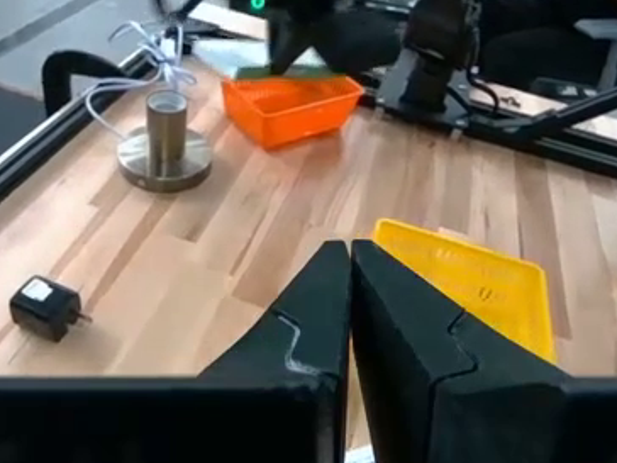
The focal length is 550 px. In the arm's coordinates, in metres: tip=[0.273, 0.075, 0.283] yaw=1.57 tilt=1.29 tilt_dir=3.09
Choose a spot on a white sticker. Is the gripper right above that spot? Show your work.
White sticker: pixel (36, 289)
Going straight down, the gripper lands: below the picture
Error right in the picture ≈ -0.176 m
Error up in the picture ≈ 0.204 m
Picture right, in the arm's axes = (cos(yaw), sin(yaw)) = (cos(1.57), sin(1.57)) = (0.001, 1.000)
Picture up, in the arm's axes = (-sin(yaw), cos(yaw)) = (-1.000, 0.001)
Move = error right × picture right + error up × picture up = -0.176 × (0.001, 1.000) + 0.204 × (-1.000, 0.001) = (-0.204, -0.176) m
Target = tip + move = (0.273, 0.075) + (-0.204, -0.176) = (0.069, -0.101) m
Distance to move = √((-0.204)² + (-0.176)²) = 0.269 m
Lined up (within 0.02 m)? 0.269 ≥ 0.02, so no
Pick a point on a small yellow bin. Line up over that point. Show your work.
Small yellow bin: pixel (487, 280)
Going straight down, the gripper lands: below the picture
Error right in the picture ≈ 0.202 m
Error up in the picture ≈ 0.275 m
Picture right, in the arm's axes = (cos(yaw), sin(yaw)) = (cos(1.57), sin(1.57)) = (0.001, 1.000)
Picture up, in the arm's axes = (-sin(yaw), cos(yaw)) = (-1.000, 0.001)
Move = error right × picture right + error up × picture up = 0.202 × (0.001, 1.000) + 0.275 × (-1.000, 0.001) = (-0.275, 0.202) m
Target = tip + move = (0.273, 0.075) + (-0.275, 0.202) = (-0.002, 0.277) m
Distance to move = √((-0.275)² + 0.202²) = 0.341 m
Lined up already (within 0.02 m)? 0.341 ≥ 0.02, so no
